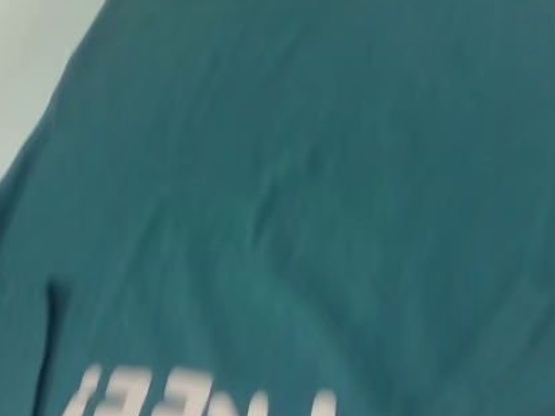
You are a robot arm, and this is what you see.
closest to lens, the surface at 419,257 or the surface at 88,315 = surface at 419,257
dist the surface at 419,257 to the surface at 527,331 (inches) = 2.6
depth offset the surface at 243,202 relative to the surface at 527,331 (inches) = 5.3
est. distance the shirt at 333,152 to the surface at 243,202 (inches) = 2.5
depth reading for the shirt at 333,152 (inches) = 18.9
